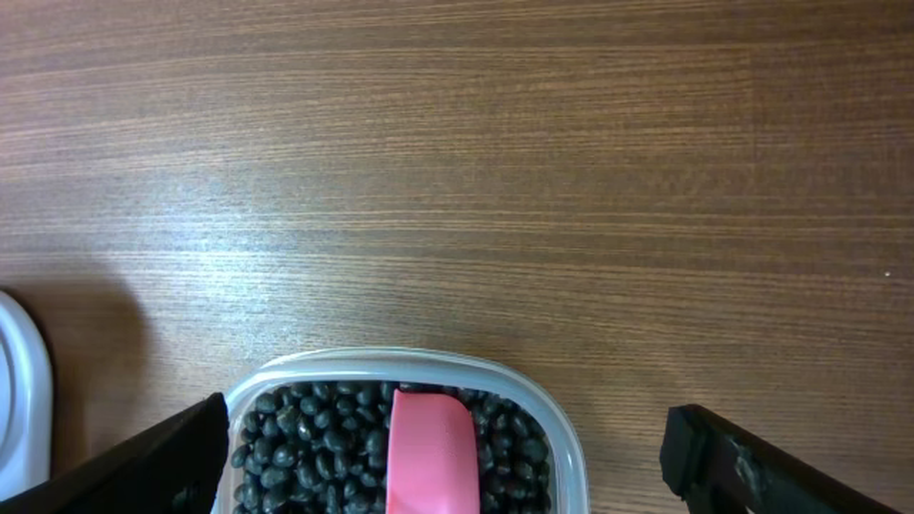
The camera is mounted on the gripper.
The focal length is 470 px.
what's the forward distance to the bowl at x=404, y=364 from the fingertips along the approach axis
3.2 in.
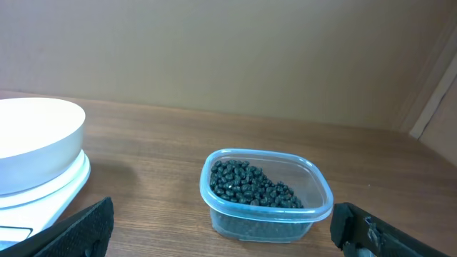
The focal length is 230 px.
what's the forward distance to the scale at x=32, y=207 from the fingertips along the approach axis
5.3 in.
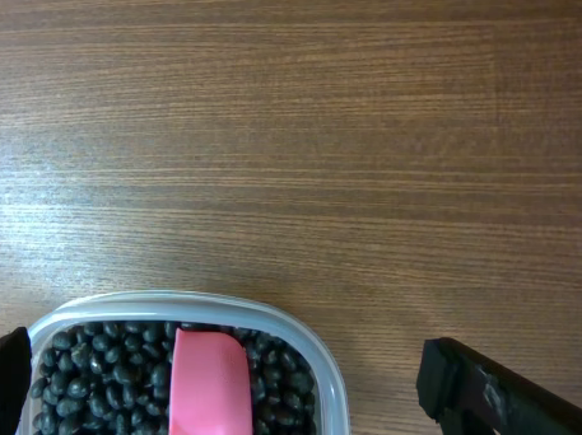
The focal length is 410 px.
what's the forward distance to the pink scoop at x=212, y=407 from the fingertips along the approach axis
2.1 in.
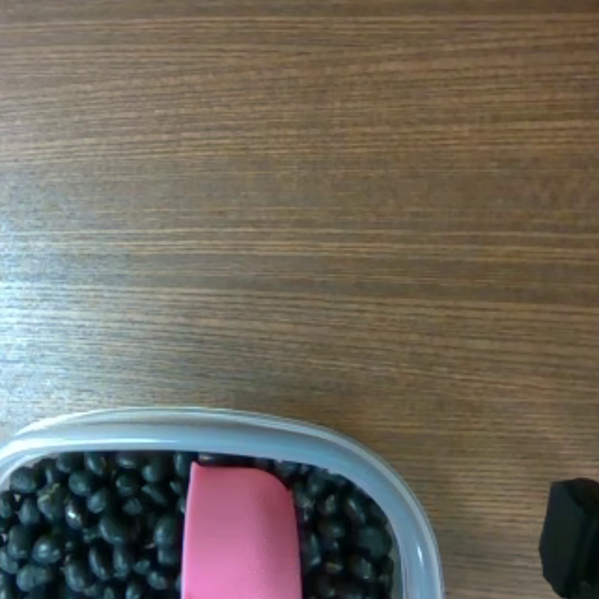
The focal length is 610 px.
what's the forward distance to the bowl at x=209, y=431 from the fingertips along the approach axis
3.2 in.
